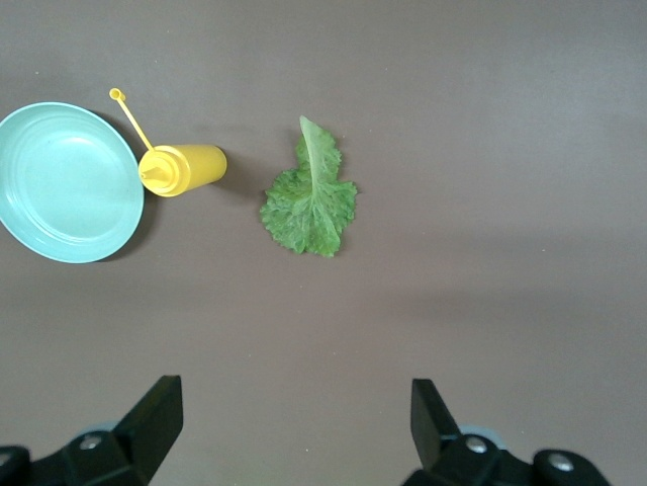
(1) I need to know whether the green lettuce leaf at (306, 213) is less than 44 centimeters from the hand's fingertips. Answer yes or no.
Solution: yes
